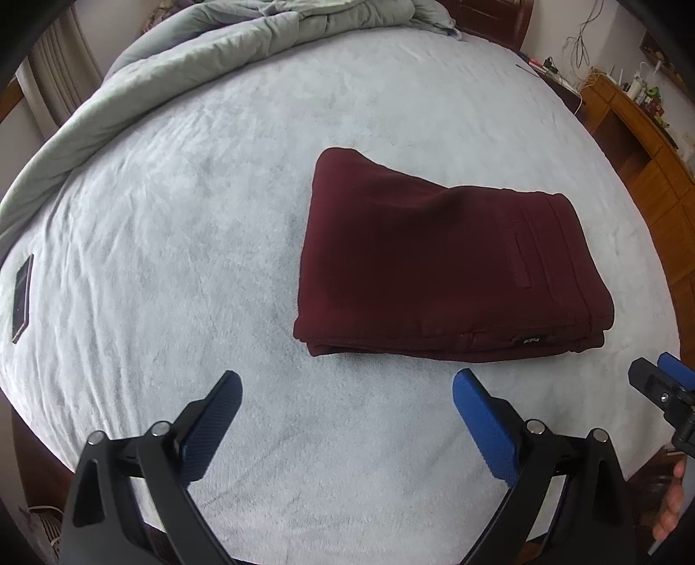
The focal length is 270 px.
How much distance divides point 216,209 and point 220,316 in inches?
5.30

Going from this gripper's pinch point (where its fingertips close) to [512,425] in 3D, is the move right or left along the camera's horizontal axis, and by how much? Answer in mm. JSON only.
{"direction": "right", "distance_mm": 54}

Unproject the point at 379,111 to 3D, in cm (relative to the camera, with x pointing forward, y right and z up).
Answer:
(36.8, 5.7, 30.8)

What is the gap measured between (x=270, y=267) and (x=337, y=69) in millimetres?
530

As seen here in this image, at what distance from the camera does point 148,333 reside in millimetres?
219

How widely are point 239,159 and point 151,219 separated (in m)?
0.144

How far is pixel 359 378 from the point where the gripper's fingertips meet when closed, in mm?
84

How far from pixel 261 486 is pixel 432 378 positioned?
17.0cm

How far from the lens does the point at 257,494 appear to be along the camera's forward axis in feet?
0.548

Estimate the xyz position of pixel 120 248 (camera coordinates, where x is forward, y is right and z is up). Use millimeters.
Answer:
(256, -295, 63)

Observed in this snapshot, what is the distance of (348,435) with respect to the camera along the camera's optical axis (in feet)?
0.623

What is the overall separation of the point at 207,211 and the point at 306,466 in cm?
28.8

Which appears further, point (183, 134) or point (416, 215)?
point (183, 134)

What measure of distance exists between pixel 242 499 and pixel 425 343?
0.648 ft

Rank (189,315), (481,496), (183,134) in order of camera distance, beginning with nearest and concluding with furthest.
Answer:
(481,496) < (189,315) < (183,134)

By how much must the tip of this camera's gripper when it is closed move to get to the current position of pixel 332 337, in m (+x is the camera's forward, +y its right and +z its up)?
(0.046, -0.009, 0.007)

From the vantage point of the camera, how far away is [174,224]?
273 millimetres

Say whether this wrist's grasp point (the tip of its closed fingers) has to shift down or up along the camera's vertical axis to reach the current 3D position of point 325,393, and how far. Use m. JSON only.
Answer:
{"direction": "down", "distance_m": 0.042}

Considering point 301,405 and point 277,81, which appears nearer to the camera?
point 301,405

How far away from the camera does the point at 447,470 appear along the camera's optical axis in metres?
0.177

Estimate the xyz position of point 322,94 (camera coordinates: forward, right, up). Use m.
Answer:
(0.391, -0.041, 0.371)

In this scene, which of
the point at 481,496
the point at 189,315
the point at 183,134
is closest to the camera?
the point at 481,496

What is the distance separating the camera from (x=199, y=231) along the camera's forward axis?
0.882 feet

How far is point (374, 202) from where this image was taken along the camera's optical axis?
0.658 ft

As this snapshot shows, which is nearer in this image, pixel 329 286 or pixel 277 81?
pixel 329 286

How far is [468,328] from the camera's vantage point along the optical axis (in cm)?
17.3

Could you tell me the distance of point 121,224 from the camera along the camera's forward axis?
27.1 cm
